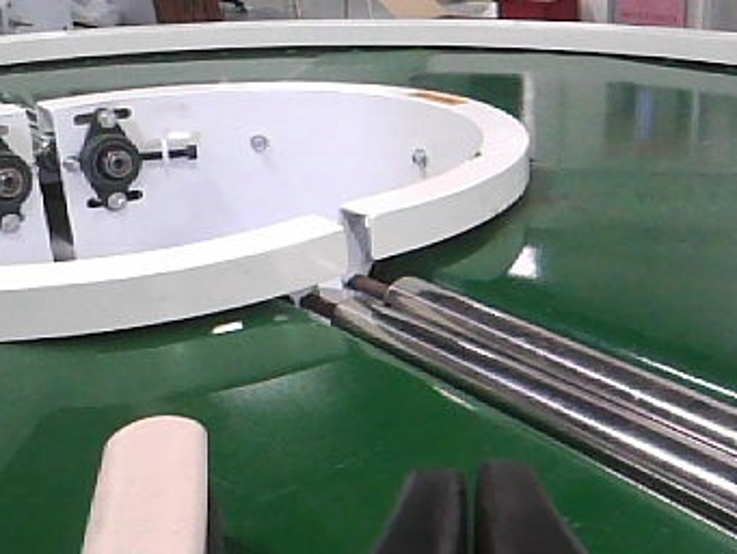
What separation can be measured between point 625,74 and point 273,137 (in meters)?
0.49

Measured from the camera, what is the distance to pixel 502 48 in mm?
1614

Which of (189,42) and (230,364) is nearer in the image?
(230,364)

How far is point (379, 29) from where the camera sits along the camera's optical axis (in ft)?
5.63

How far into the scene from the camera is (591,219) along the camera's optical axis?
31.65 inches

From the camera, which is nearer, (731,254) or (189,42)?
(731,254)

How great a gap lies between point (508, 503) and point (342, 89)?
1052 millimetres

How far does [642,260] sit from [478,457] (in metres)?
0.28

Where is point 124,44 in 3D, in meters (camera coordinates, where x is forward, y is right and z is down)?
(1.666, -0.368, -0.354)

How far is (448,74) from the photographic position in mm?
1444

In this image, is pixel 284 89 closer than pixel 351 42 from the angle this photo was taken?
Yes

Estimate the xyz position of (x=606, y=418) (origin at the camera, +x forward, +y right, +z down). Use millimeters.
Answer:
(515, 116, 69)

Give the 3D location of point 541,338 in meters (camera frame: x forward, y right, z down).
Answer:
(0.605, 0.099, 0.035)

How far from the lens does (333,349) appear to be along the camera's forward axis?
60.7cm

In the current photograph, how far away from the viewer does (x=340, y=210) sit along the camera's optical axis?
28.25 inches

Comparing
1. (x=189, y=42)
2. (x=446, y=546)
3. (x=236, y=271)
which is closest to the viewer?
(x=446, y=546)

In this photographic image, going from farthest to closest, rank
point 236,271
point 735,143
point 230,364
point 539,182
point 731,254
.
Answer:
point 735,143
point 539,182
point 731,254
point 236,271
point 230,364

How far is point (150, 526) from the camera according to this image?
348 millimetres

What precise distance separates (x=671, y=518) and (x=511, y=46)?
126.1 cm

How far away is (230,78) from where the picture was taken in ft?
4.90

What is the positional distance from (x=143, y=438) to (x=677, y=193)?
1.903ft

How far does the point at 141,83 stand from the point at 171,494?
1.19 meters

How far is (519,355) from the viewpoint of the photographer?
0.59m
